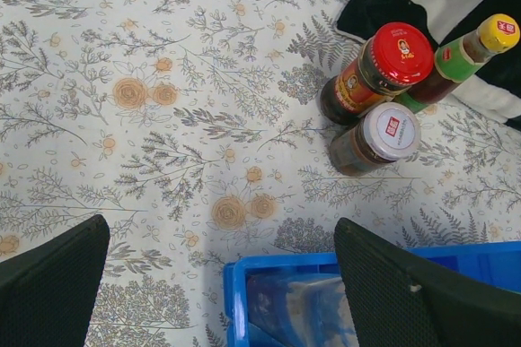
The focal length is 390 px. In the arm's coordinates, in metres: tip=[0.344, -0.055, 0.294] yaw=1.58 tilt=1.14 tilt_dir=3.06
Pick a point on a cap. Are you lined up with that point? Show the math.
Cap: pixel (499, 29)
Where the gripper would land, going straight down: (173, 257)
Offset right in the image: about 0.261 m
Offset up in the image: about 0.189 m
Image right, in the arm's axes = (cos(yaw), sin(yaw)) = (cos(1.58), sin(1.58)) = (-0.009, 1.000)
Image up, in the arm's axes = (-sin(yaw), cos(yaw)) = (-1.000, -0.009)
Move = offset right * image right + offset up * image up = 0.261 * (-0.009, 1.000) + 0.189 * (-1.000, -0.009) = (-0.191, 0.259) m
Goal = tip + move = (0.344, -0.055) + (-0.191, 0.259) = (0.153, 0.204) m
Distance to move = sqrt((-0.191)^2 + 0.259^2) = 0.322 m
Lined up (within 0.02 m)? 0.322 >= 0.02, so no
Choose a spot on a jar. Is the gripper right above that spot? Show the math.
Jar: pixel (381, 141)
Where the gripper would land, going straight down: (173, 257)
Offset right in the image: about 0.200 m
Offset up in the image: about 0.114 m
Image right, in the arm's axes = (cos(yaw), sin(yaw)) = (cos(1.58), sin(1.58)) = (-0.009, 1.000)
Image up, in the arm's axes = (-sin(yaw), cos(yaw)) = (-1.000, -0.009)
Move = offset right * image right + offset up * image up = 0.200 * (-0.009, 1.000) + 0.114 * (-1.000, -0.009) = (-0.116, 0.199) m
Goal = tip + move = (0.344, -0.055) + (-0.116, 0.199) = (0.228, 0.144) m
Distance to move = sqrt((-0.116)^2 + 0.199^2) = 0.230 m
Lined up (within 0.02 m)? 0.230 >= 0.02, so no
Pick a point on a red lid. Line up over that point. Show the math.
Red lid: pixel (401, 49)
Where the gripper would land, going straight down: (173, 257)
Offset right in the image: about 0.204 m
Offset up in the image: about 0.195 m
Image right, in the arm's axes = (cos(yaw), sin(yaw)) = (cos(1.58), sin(1.58)) = (-0.009, 1.000)
Image up, in the arm's axes = (-sin(yaw), cos(yaw)) = (-1.000, -0.009)
Move = offset right * image right + offset up * image up = 0.204 * (-0.009, 1.000) + 0.195 * (-1.000, -0.009) = (-0.197, 0.202) m
Goal = tip + move = (0.344, -0.055) + (-0.197, 0.202) = (0.147, 0.147) m
Distance to move = sqrt((-0.197)^2 + 0.202^2) = 0.282 m
Lined up to begin with (within 0.02 m)? 0.282 >= 0.02, so no
